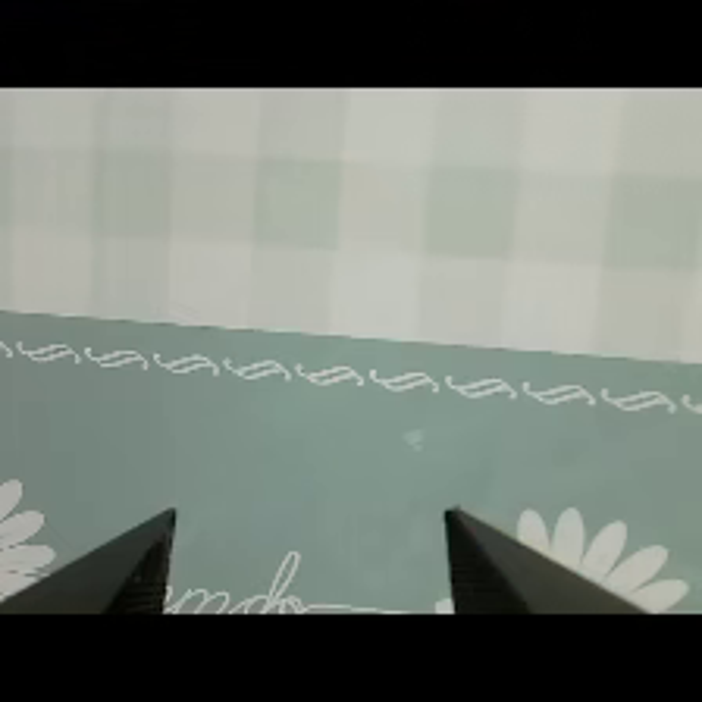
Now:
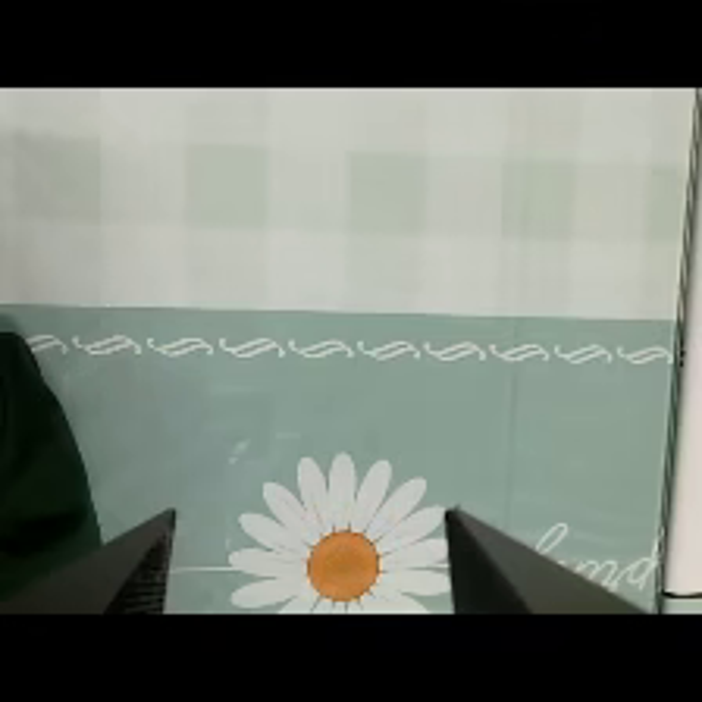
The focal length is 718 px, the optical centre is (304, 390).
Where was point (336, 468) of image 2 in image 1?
[563, 524]
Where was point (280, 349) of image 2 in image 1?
[512, 391]
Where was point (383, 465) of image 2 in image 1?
[619, 527]
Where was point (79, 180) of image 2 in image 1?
[316, 204]
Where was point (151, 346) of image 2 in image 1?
[374, 378]
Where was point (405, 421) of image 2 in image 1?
[650, 482]
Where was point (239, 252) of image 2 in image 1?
[476, 284]
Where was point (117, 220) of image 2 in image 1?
[350, 247]
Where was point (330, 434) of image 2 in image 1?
[559, 487]
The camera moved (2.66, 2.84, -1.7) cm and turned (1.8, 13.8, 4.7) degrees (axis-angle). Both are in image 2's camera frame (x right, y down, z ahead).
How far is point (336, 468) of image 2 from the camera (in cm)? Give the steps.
In image 1: (563, 524)
Lens distortion: small
Without the rotation = (563, 524) rotated by (-1.8, -13.8, -4.7) degrees = (391, 526)
Parallax in y = 526 - 468 = 58 px
Pixels from centre = 526 - 390 = 136 px
Depth = (focal length * move down - pixels from centre * move ahead) / parallax = (718 * 2.84 - 136 * (-1.7)) / 58 = (2039.12 - (-231.2)) / 58 = 2270.32 / 58 = 39.1 cm
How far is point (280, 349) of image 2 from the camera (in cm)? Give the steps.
In image 1: (512, 391)
Lens distortion: small
Without the rotation = (512, 391) rotated by (-1.8, -13.8, -4.7) degrees = (334, 404)
Parallax in y = 404 - 349 = 55 px
Pixels from centre = 404 - 390 = 14 px
Depth = (focal length * move down - pixels from centre * move ahead) / parallax = (718 * 2.84 - 14 * (-1.7)) / 55 = (2039.12 - (-23.8)) / 55 = 2062.92 / 55 = 37.5 cm
